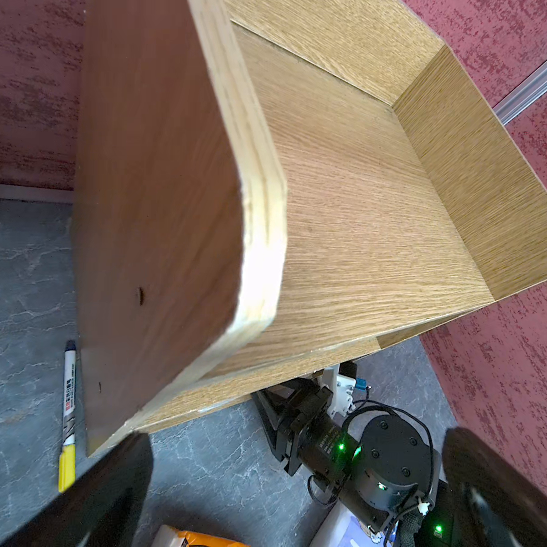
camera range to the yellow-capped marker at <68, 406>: 331 mm
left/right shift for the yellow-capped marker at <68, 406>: left by 249 mm
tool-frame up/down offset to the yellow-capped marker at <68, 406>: down by 184 mm
